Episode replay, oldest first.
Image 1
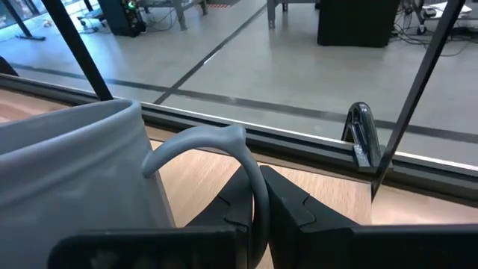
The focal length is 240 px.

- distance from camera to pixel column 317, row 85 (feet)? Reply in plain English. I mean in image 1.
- The distance between the lens and pixel column 317, row 85 is 6.0 feet.
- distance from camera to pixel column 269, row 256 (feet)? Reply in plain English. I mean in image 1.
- Pixel column 269, row 256 lies at roughly 0.4 feet from the camera.
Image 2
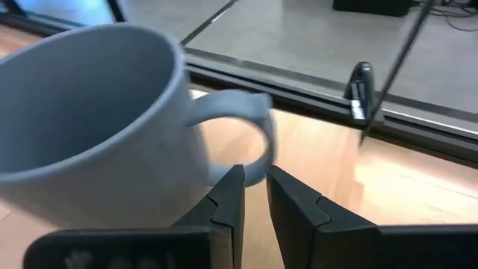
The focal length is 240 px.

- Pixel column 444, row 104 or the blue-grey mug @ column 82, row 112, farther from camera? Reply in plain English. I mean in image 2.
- Given pixel column 444, row 104 and the blue-grey mug @ column 82, row 112, the farther one from the lens is pixel column 444, row 104.
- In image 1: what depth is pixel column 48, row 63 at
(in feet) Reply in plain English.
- The estimated depth of pixel column 48, row 63 from the camera is 9.4 feet.
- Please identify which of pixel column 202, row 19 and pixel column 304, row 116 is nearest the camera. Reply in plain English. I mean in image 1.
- In the comparison between pixel column 202, row 19 and pixel column 304, row 116, the closer to the camera is pixel column 304, row 116.
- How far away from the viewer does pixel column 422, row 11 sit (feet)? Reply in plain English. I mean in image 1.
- Pixel column 422, row 11 has a depth from the camera of 7.3 feet.
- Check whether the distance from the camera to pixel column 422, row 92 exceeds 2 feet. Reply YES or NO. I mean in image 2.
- YES
